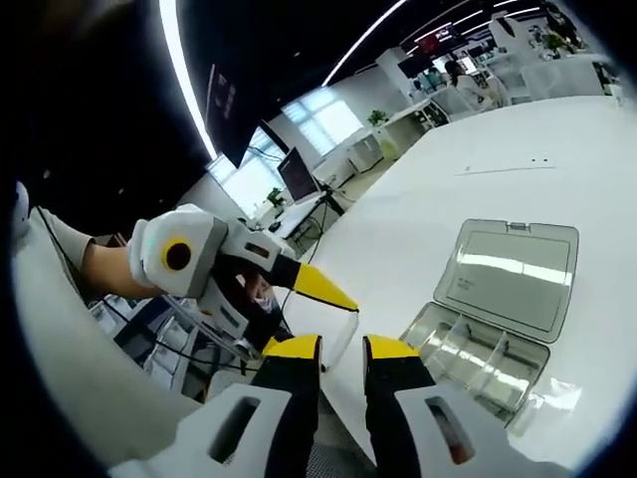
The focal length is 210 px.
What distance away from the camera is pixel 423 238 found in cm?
40.4

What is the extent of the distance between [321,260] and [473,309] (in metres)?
0.52

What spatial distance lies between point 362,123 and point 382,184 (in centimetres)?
451.5

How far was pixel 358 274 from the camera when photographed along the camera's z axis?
18.49 inches

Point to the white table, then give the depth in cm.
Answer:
(478, 169), 43.1 cm

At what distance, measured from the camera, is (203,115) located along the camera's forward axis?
190.5 centimetres

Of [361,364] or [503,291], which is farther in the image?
[361,364]

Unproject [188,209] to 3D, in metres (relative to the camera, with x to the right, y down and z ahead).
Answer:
(-0.115, -0.026, 0.134)

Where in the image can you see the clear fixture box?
[478,349]

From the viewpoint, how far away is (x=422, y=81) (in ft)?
8.91

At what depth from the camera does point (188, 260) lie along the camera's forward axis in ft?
0.45

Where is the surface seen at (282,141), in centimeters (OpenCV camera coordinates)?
(-25.7, -48.7, 91.1)

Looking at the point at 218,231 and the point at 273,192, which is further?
the point at 273,192

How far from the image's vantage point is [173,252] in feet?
0.40

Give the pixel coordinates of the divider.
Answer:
(343, 334)

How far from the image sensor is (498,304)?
0.17 m

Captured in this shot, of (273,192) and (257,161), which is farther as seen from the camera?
(257,161)

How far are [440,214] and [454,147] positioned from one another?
1.353ft

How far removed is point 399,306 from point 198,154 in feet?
14.31

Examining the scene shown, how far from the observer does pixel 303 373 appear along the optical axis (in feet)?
0.24
